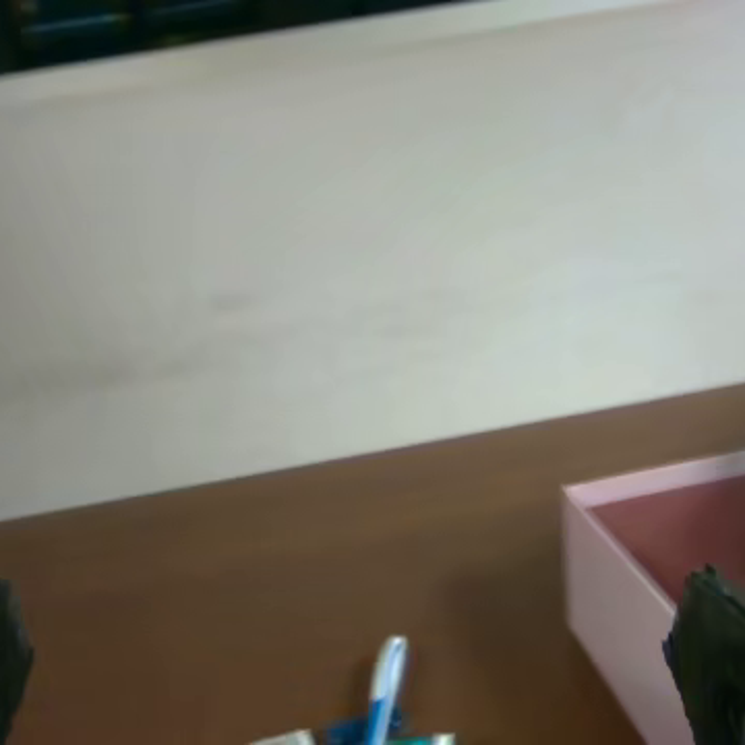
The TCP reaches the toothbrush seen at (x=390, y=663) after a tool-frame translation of 19 millimetres right, 221 millimetres down and 181 millimetres forward.
